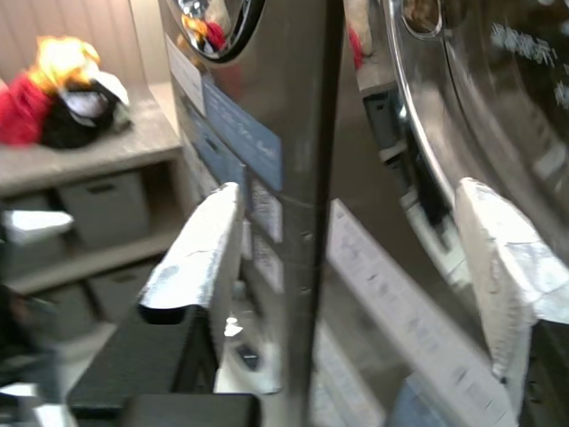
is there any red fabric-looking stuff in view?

Yes, there's a red item in the pile at the upper left.

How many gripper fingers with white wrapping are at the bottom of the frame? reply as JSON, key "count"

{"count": 2}

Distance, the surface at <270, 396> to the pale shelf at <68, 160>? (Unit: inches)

33.3

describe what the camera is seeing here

A gripper with white-wrapped fingers is close to a shiny grey appliance with a round door and stickers, with a shelving unit holding grey bins and a pile of colourful soft items off to the left.

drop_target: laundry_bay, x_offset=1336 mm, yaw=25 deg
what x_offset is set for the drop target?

The x_offset is 1336 mm.

